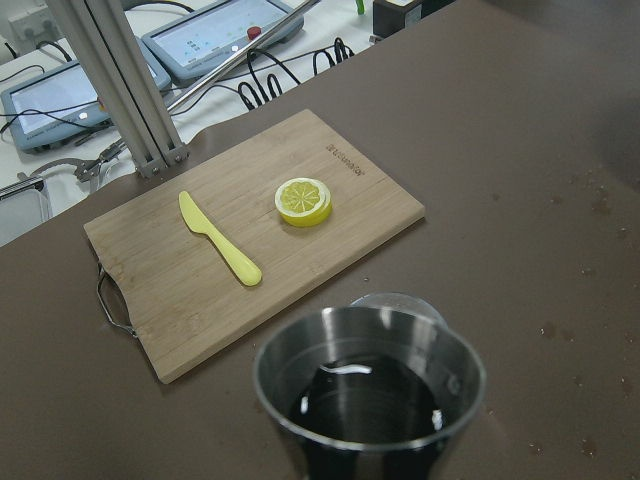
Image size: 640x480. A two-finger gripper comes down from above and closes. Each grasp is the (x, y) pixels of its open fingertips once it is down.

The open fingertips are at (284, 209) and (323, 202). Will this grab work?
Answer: No

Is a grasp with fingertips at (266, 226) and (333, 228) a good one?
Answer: No

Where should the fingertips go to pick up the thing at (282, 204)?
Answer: [[268, 212], [339, 199]]

